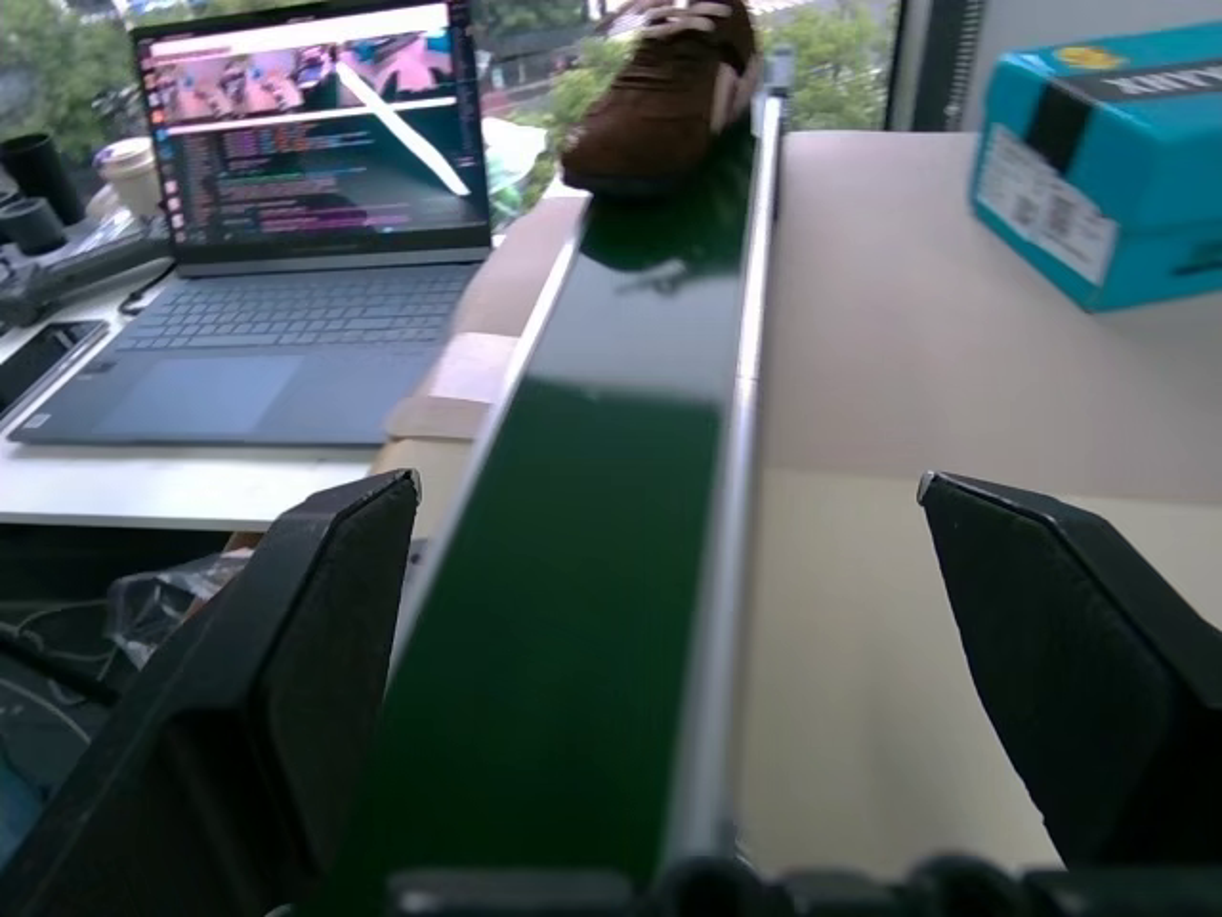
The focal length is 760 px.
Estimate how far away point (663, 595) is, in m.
0.201
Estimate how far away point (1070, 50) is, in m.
0.394
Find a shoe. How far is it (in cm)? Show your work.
Location: (659, 86)
Endpoints: (617, 74), (727, 127)
Size in pixels = sqrt((727 - 617)**2 + (127 - 74)**2) = 122 px
Real size ~ 6.4 cm
Distance from the camera = focal length * real size / size in pixels = 760 * 6.4 / 122 = 39.9 cm
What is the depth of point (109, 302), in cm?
69.4
